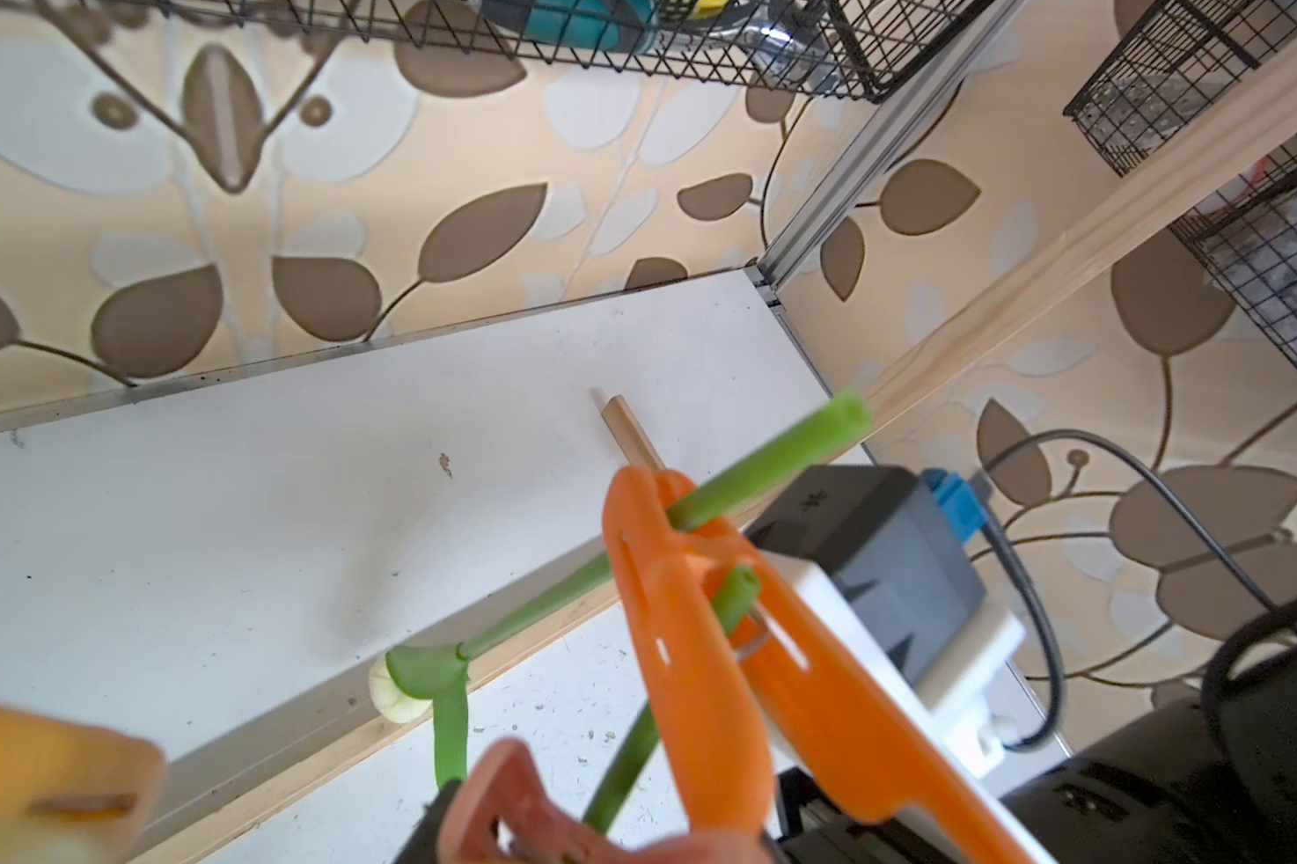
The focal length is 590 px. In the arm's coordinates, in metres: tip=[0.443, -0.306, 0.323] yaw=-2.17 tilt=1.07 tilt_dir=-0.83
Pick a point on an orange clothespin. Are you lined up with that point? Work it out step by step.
Orange clothespin: pixel (672, 645)
Spot straight below the gripper: (593, 808)
Gap right in the picture ≈ 0.002 m
Gap up in the picture ≈ 0.018 m
Picture right, in the arm's axes = (cos(yaw), sin(yaw)) = (cos(-2.17), sin(-2.17)) = (-0.564, -0.826)
Picture up, in the arm's axes = (-sin(yaw), cos(yaw)) = (0.826, -0.564)
Move = gap right × picture right + gap up × picture up = 0.002 × (-0.564, -0.826) + 0.018 × (0.826, -0.564) = (0.014, -0.012) m
Target = tip + move = (0.443, -0.306) + (0.014, -0.012) = (0.457, -0.318) m
Distance to move = √(0.014² + (-0.012)²) = 0.018 m
Lined up (within 0.02 m)? 0.018 < 0.02, so yes
